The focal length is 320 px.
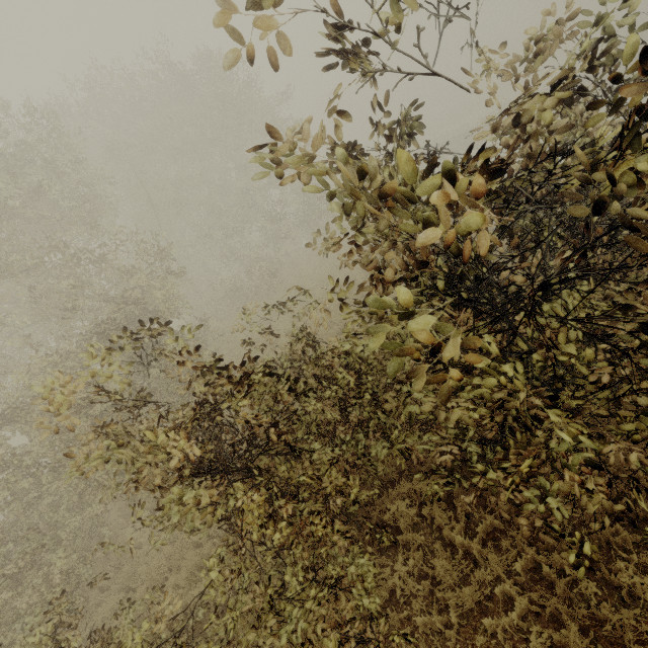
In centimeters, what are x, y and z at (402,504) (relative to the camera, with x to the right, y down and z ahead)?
(153, 351, 630)

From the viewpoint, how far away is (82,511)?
9.24m

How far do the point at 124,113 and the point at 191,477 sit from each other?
22.5 metres

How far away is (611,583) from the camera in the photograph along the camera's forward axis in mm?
4633

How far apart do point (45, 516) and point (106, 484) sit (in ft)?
4.39

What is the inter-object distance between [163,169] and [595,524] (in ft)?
79.4

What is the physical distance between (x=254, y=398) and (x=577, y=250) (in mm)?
3741

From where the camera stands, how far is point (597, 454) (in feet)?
11.7

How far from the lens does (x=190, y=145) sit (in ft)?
62.8

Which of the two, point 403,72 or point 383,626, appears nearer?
point 403,72

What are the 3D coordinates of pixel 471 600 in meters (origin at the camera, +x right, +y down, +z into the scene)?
(2.25, 4.22, 4.94)

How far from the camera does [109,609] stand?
7375mm

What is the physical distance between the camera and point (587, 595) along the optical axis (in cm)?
461

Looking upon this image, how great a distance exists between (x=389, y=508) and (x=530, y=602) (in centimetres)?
246

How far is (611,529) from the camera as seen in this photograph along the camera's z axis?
4.86m

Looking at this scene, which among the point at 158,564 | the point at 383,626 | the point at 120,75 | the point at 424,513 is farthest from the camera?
the point at 120,75

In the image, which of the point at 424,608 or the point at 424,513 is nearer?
the point at 424,608

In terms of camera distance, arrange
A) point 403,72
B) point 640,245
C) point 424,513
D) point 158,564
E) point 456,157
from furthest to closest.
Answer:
point 158,564 > point 424,513 > point 456,157 > point 403,72 > point 640,245

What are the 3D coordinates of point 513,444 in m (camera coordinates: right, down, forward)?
(2.21, 1.41, 3.77)

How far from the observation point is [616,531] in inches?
195

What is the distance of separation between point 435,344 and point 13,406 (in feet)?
36.9

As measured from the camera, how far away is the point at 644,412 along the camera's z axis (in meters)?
3.04

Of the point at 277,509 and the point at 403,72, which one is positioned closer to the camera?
the point at 403,72
